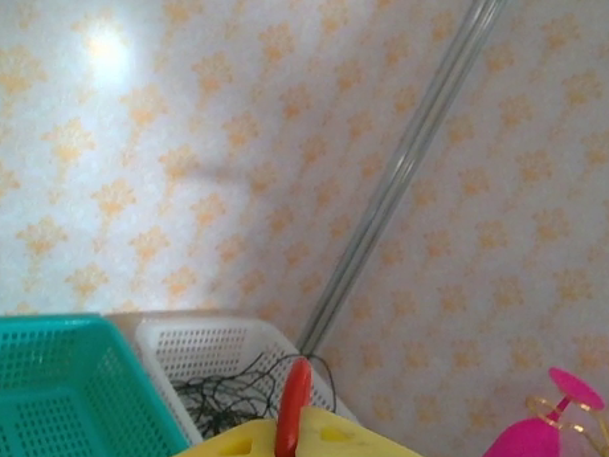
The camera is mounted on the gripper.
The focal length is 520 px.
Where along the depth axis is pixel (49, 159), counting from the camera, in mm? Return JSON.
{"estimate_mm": 567}
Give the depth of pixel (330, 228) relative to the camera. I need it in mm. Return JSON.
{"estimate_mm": 936}
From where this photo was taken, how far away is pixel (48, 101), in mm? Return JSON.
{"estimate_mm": 536}
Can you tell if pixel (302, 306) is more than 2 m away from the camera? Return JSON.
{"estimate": false}
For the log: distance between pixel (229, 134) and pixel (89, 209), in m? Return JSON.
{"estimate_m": 0.205}
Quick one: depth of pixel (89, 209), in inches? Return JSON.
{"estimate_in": 24.7}
